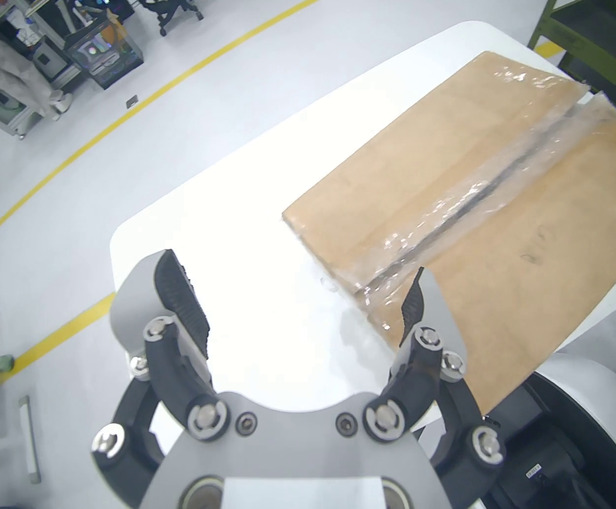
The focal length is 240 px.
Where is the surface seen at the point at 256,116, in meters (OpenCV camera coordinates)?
(-0.317, -0.855, 1.436)

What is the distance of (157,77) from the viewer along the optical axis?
1831 mm

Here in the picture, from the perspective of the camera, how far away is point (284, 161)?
1.579 feet

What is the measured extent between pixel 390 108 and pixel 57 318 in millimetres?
1980

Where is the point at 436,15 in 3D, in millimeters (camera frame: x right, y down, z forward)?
(827, -1531, 1417)

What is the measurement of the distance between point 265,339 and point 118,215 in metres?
1.595

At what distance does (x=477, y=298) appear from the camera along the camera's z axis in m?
0.187

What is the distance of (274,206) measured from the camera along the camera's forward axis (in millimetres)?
452

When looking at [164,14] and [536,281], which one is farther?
[164,14]

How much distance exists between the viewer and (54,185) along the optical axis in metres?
1.696

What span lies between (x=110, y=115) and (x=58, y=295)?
4.969 ft

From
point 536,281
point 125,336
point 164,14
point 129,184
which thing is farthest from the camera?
point 164,14

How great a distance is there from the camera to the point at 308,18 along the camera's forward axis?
166.5 cm

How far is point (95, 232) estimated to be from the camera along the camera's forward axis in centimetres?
141.9

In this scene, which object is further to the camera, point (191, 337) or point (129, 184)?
point (129, 184)

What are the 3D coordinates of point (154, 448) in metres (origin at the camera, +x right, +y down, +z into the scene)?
(-0.048, 0.061, 0.067)

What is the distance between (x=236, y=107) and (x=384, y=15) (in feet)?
3.862

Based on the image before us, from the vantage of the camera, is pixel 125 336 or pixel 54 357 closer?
pixel 125 336

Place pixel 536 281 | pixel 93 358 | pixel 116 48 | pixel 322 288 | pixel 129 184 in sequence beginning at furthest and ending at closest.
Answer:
pixel 116 48
pixel 129 184
pixel 93 358
pixel 322 288
pixel 536 281

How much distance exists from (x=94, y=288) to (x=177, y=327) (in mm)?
1715

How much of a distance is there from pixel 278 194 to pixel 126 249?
1.210ft

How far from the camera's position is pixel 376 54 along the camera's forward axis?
4.594 ft

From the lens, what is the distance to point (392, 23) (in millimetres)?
1464
